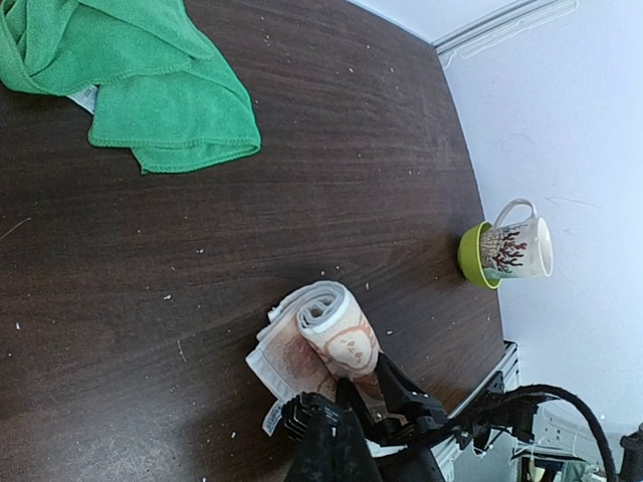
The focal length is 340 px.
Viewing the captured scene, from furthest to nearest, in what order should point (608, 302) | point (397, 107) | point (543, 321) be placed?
point (543, 321) > point (608, 302) > point (397, 107)

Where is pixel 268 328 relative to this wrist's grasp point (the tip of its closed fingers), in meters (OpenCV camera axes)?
(-0.054, 0.014, 0.193)

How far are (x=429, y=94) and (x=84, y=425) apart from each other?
0.69 metres

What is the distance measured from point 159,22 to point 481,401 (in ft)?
2.29

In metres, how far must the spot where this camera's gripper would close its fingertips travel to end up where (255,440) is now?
0.22

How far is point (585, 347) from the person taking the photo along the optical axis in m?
0.56

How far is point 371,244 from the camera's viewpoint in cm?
40.3

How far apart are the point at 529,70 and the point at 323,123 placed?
0.53 metres

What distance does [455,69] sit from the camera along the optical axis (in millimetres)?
700

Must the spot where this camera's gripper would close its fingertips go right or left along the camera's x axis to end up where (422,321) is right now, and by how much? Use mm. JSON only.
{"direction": "right", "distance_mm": 127}

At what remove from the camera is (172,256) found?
0.818 feet

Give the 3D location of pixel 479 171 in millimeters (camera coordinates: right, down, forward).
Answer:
(342, -183, 707)

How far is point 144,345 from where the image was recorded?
8.80 inches

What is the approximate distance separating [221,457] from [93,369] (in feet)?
0.43

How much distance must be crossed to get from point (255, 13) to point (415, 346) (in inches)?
18.74

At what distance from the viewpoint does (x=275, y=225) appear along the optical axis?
318mm

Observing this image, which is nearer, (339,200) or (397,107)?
(339,200)

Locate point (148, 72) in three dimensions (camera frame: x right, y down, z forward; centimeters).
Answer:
(-15.2, -14.9, 22.8)

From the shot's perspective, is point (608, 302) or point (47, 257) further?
point (608, 302)

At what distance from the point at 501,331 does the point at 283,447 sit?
54.4 centimetres

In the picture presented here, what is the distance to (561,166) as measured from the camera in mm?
567

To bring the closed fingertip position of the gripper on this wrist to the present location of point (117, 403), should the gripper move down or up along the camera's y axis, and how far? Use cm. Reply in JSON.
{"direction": "down", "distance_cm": 6.0}

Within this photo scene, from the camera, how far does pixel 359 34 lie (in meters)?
0.46

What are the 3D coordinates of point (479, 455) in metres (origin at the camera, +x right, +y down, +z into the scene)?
(0.290, 0.395, 0.530)

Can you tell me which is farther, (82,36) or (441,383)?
(441,383)

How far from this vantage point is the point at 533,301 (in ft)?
2.14

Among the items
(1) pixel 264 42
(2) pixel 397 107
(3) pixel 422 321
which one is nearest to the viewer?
(1) pixel 264 42
